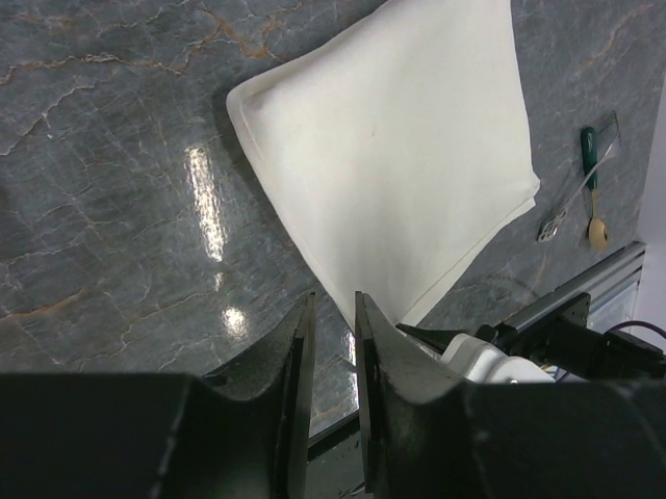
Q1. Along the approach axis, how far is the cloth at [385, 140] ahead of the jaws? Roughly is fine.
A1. It's 18 centimetres.

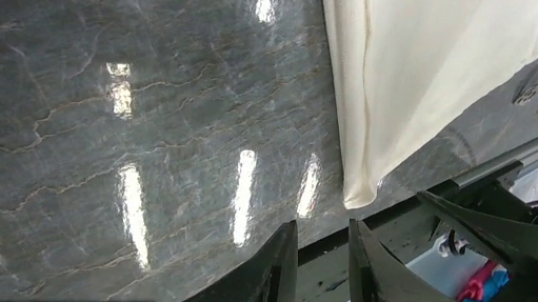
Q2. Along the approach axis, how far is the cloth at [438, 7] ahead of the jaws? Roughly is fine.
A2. It's 17 centimetres.

